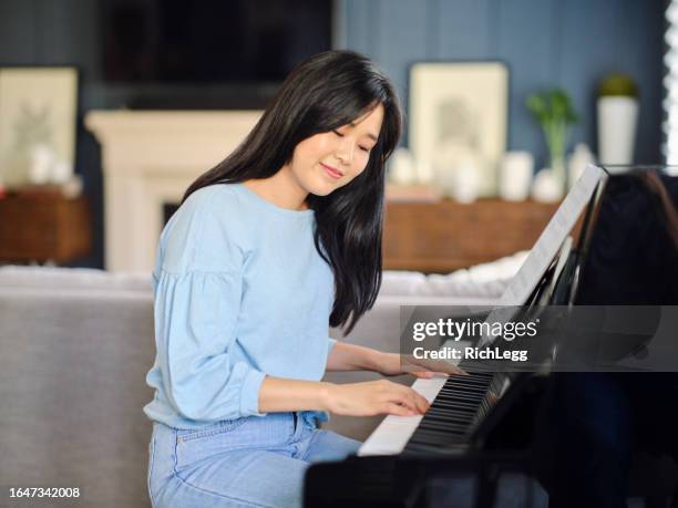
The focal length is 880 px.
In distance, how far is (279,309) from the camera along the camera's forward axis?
1.40 m

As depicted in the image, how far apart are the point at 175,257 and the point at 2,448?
96 centimetres

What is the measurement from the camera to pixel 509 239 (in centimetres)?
504

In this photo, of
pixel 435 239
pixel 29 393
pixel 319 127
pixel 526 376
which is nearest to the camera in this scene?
pixel 526 376

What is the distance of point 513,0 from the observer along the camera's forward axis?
5.34 m

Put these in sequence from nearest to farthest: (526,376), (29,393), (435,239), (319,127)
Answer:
(526,376), (319,127), (29,393), (435,239)

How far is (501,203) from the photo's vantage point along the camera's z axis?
16.5ft

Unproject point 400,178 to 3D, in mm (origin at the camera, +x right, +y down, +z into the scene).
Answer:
(367, -450, 5266)

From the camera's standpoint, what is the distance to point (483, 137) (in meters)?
5.36

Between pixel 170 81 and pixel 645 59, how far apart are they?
2929 millimetres

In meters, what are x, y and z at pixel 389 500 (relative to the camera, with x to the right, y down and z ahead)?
(0.06, 0.31, 1.10)

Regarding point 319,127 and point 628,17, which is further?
point 628,17

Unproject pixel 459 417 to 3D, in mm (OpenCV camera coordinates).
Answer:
(166, 227, 1221)

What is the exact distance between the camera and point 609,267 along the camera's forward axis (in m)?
1.11

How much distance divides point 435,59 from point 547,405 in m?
4.56

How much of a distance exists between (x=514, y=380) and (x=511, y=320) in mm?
242

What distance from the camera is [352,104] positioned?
1.34 meters

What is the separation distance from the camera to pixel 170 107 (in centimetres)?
557

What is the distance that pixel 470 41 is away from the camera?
212 inches

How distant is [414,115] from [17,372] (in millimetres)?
3807

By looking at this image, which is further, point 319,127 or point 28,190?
point 28,190

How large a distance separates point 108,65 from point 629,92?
3.22 metres
